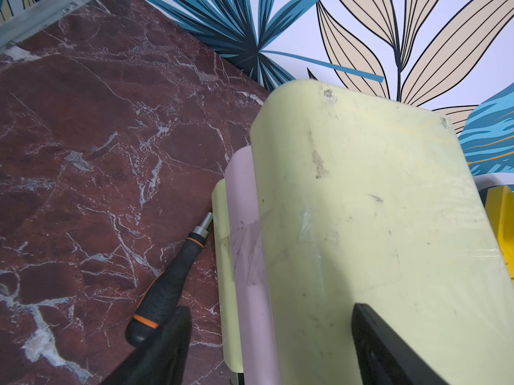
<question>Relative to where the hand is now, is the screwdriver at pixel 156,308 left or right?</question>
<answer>left</answer>
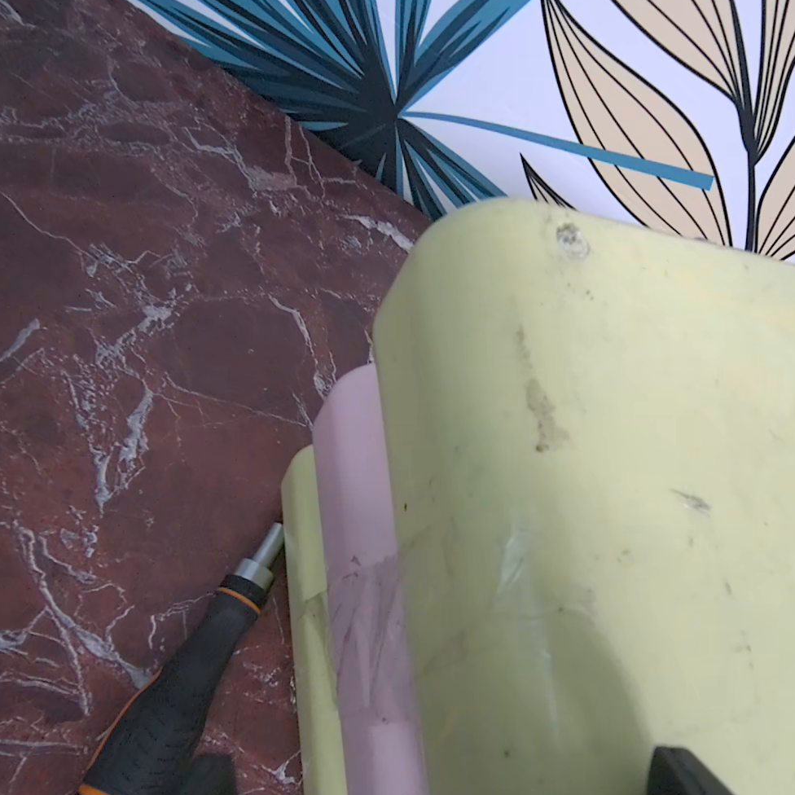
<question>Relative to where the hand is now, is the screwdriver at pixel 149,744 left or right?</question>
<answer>left</answer>
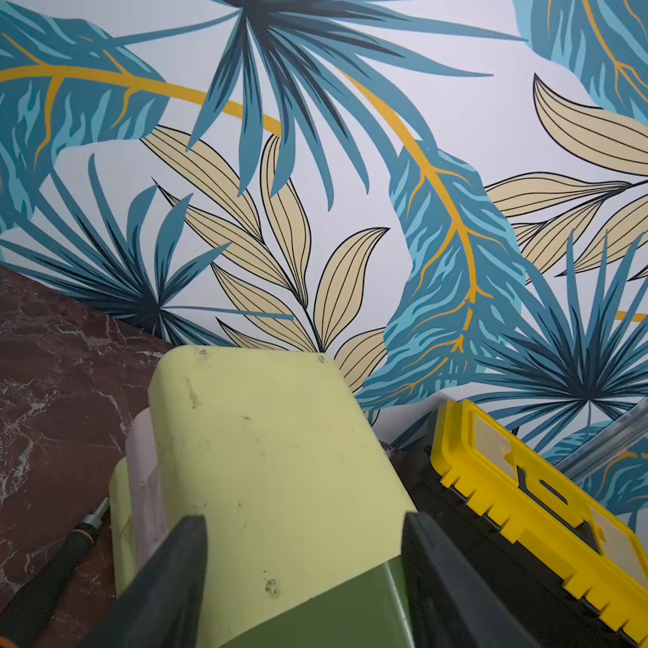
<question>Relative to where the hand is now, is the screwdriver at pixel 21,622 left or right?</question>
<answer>left</answer>
